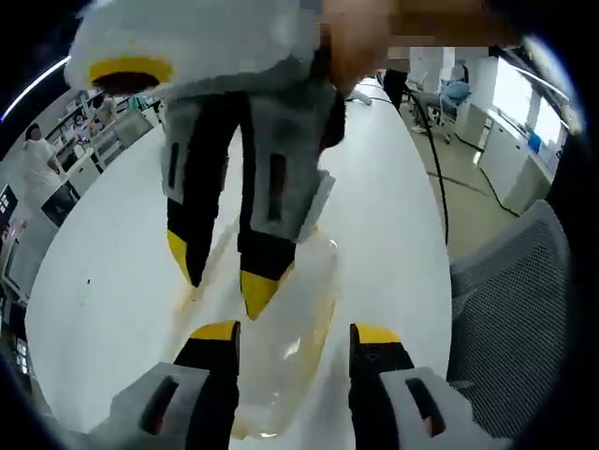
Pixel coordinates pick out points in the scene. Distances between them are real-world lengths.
Measured point to point, the point at 301,143 and the point at 142,239 are 34.8 cm apart.
The distance from the camera to the point at 381,108 is 60.1 cm.
Compared with the point at 216,334, the point at 142,239 is farther from the lens by 19.1 cm.
The estimated depth of the point at 301,143 from the camera is 6.8 cm.
The point at 420,132 is at a depth of 233.5 cm.
The point at 143,129 appears at a camera distance of 147.5 cm.
